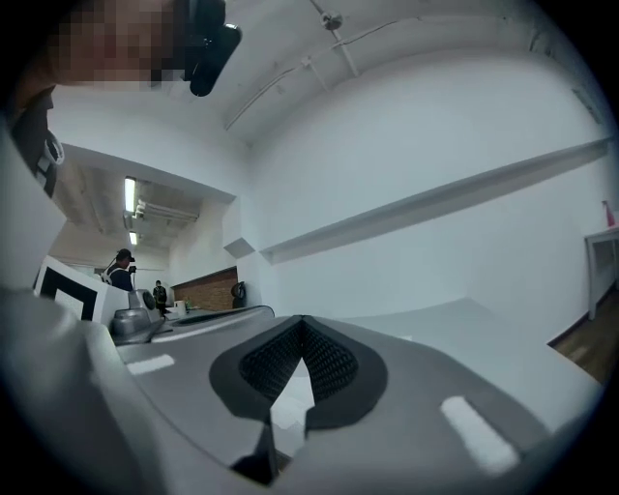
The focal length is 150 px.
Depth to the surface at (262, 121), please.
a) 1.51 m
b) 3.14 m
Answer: a
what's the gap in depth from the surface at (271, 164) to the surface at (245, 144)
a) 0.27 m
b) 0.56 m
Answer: a
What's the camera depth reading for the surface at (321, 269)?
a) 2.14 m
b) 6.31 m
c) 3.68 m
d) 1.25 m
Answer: d
